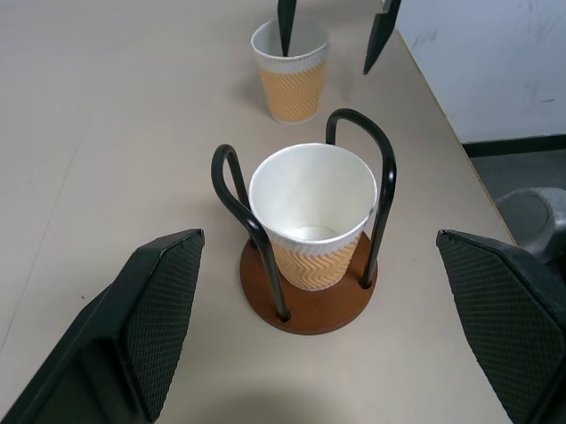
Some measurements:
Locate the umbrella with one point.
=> Umbrella not visible
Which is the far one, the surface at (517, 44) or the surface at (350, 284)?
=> surface at (517, 44)
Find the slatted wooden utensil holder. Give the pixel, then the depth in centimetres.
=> Can't see any slatted wooden utensil holder
